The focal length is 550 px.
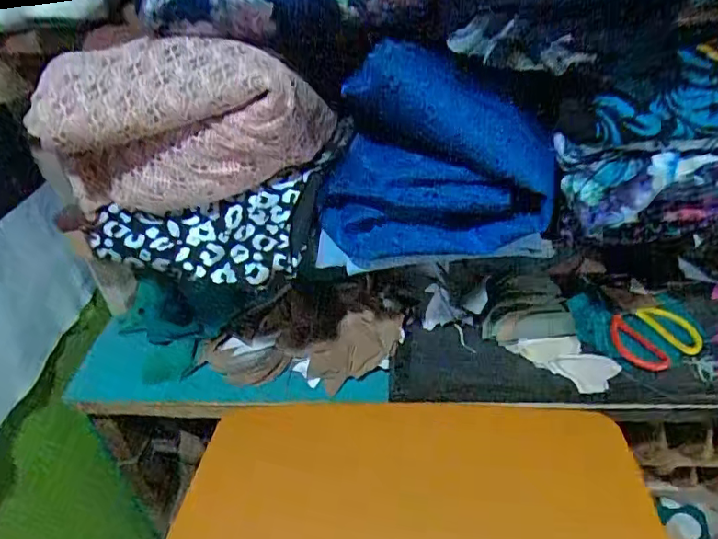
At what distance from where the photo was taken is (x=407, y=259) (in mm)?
669

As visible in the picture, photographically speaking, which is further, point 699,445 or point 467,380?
point 699,445

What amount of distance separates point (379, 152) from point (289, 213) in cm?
12.8

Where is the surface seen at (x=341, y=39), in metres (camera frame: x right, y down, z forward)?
(-0.020, -0.265, 0.637)

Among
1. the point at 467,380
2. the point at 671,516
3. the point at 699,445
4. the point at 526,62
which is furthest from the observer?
the point at 671,516

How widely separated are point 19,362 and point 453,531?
649mm

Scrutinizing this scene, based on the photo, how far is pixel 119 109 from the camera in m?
0.558

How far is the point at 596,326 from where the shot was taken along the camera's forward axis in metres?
0.827

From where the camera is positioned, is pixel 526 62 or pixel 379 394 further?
pixel 379 394

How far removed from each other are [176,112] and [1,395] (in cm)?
49.9

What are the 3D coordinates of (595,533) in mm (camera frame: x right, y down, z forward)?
(233, 260, 547)

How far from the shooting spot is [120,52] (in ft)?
1.892

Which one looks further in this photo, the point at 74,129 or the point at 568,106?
the point at 568,106

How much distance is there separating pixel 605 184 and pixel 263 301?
519mm

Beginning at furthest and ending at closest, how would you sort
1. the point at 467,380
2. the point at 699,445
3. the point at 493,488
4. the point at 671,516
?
the point at 671,516, the point at 699,445, the point at 467,380, the point at 493,488

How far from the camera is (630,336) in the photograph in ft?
2.657

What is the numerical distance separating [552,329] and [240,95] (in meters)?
0.563

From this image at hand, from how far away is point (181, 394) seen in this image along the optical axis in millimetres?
839

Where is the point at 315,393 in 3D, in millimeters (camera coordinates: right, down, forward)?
(-64, 184, 825)

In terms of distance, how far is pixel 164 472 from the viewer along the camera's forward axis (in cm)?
102.2

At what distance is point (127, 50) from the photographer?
57.6cm

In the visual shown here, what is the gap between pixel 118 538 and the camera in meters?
1.009

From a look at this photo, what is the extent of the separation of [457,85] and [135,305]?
2.294 ft
